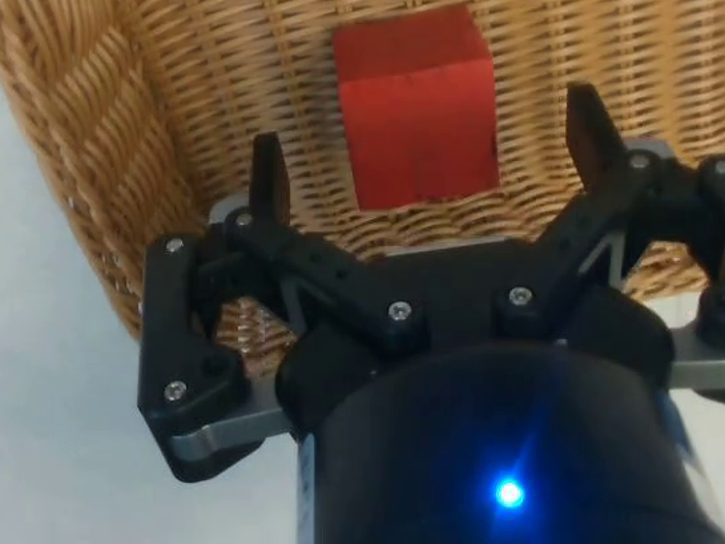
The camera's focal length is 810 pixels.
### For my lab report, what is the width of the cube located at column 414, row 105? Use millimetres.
I'd put it at 48 millimetres.

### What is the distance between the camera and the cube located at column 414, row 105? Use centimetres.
Estimated at 26.0 centimetres.

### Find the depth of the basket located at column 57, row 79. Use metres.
0.263 metres or so.

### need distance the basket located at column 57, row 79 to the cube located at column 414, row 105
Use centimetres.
Around 11.5 centimetres.

